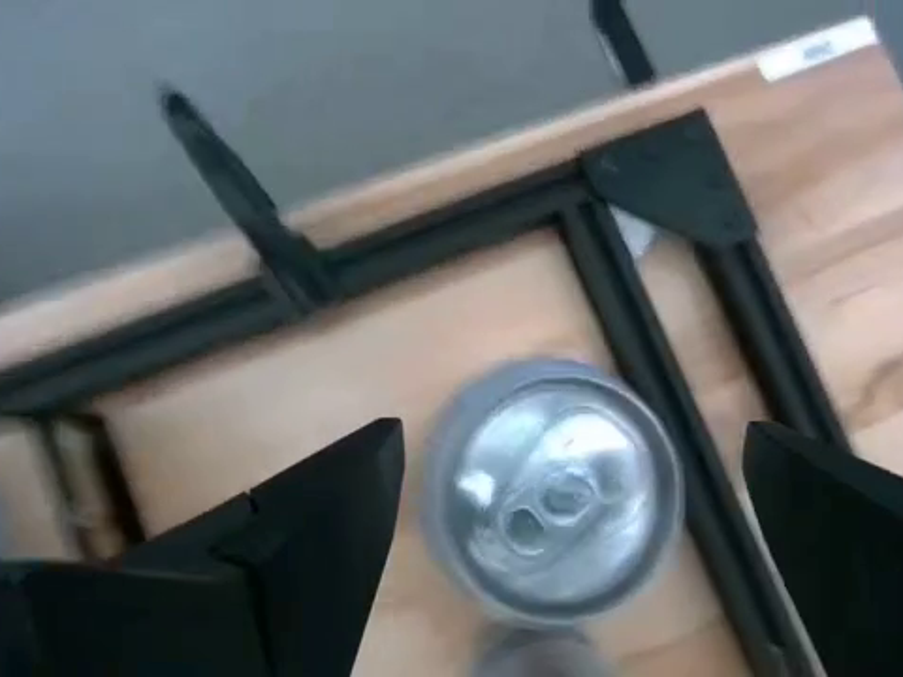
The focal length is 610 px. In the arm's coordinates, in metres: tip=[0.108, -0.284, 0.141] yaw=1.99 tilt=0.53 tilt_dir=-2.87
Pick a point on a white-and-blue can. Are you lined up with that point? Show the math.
White-and-blue can: at (552, 493)
Spot straight below the gripper: (518, 443)
Offset right in the image ≈ -0.001 m
Offset up in the image ≈ -0.010 m
Image right, in the arm's axes = (cos(yaw), sin(yaw)) = (cos(1.99), sin(1.99)) = (-0.407, 0.913)
Image up, in the arm's axes = (-sin(yaw), cos(yaw)) = (-0.913, -0.407)
Move = offset right × image right + offset up × image up = -0.001 × (-0.407, 0.913) + (-0.010) × (-0.913, -0.407) = (0.010, 0.003) m
Target = tip + move = (0.108, -0.284) + (0.010, 0.003) = (0.118, -0.281) m
Distance to move = √(0.010² + 0.003²) = 0.010 m
Lined up (within 0.02 m)? 0.010 < 0.02, so yes
